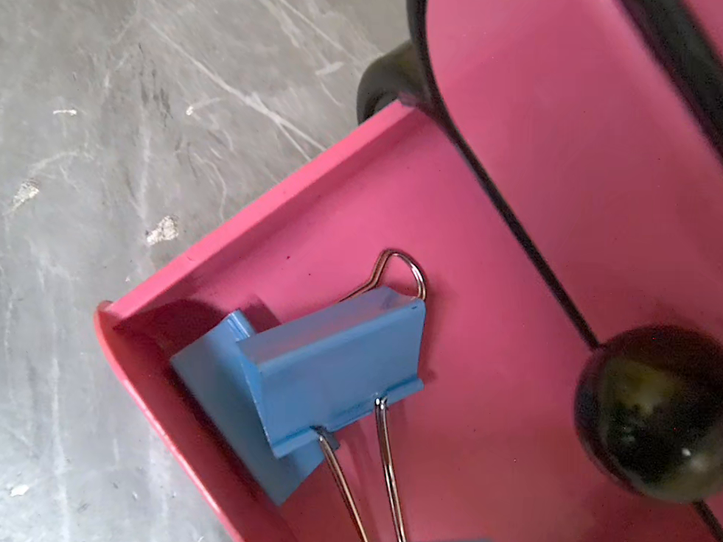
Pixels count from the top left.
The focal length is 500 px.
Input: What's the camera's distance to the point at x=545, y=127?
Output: Approximately 9.7 cm
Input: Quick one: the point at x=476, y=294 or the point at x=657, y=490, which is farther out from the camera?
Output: The point at x=476, y=294
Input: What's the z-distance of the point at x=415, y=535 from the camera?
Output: Approximately 16.3 cm
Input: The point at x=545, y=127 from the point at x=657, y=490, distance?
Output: Approximately 6.6 cm
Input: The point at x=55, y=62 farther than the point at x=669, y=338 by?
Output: Approximately 7.8 cm
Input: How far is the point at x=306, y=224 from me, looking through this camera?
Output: Approximately 16.4 cm
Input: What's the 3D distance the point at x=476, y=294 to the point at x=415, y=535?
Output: Approximately 8.0 cm
